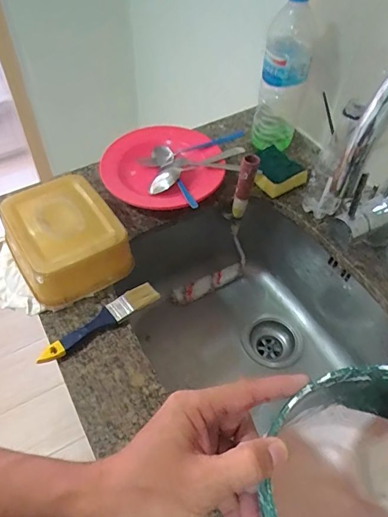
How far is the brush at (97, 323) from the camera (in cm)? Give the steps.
Opposite edges: (36, 360), (154, 289)
True size across the view: about 19.0 cm
Apparent size = sqrt((154 - 36)^2 + (360 - 289)^2) = 138 px
Focal length: about 420 px
Depth = focal length * true size / apparent size = 420 * 19.0 / 138 = 57.8 cm
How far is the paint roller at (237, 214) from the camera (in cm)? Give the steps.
Opposite edges: (259, 158), (181, 304)
True size across the view: about 29.8 cm
Apparent size = sqrt((259 - 181)^2 + (304 - 158)^2) = 166 px
Depth = focal length * true size / apparent size = 420 * 29.8 / 166 = 75.4 cm
